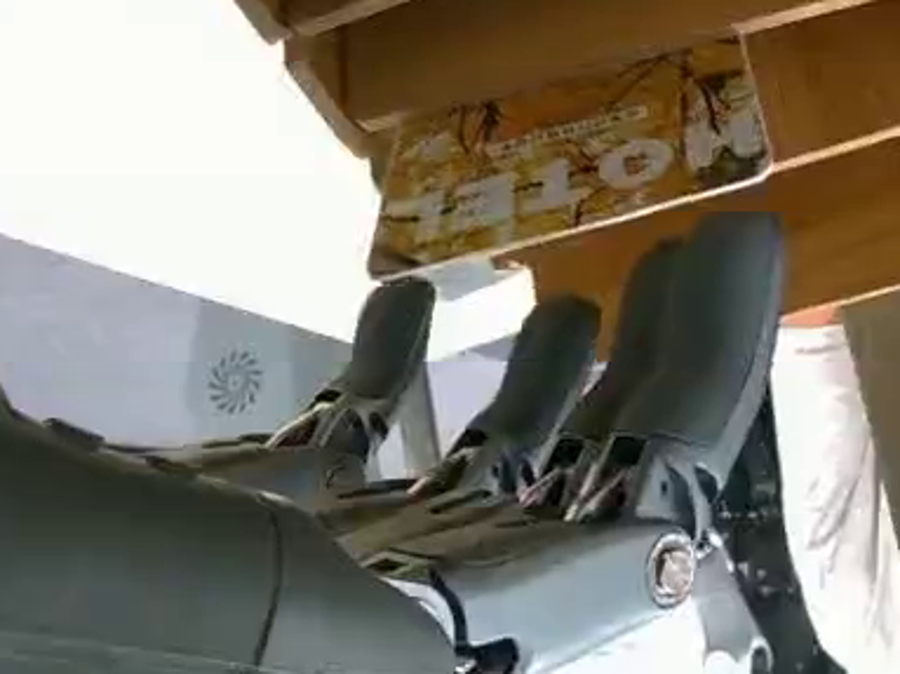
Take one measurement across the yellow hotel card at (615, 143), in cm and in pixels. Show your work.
Physical size ~ 5.4 cm
Edges: (381, 206), (760, 105)
Size in the image = sqrt((760 - 381)**2 + (206 - 105)**2) = 392 px
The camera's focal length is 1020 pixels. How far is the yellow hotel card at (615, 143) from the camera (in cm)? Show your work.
Distance = focal length * physical size / size in the image = 1020 * 5.4 / 392 = 14.1 cm
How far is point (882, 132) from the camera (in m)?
0.162
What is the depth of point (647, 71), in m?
0.148
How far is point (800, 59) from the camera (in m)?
0.170
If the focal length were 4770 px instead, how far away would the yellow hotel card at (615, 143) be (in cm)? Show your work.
Distance = focal length * physical size / size in the image = 4770 * 5.4 / 392 = 65.7 cm
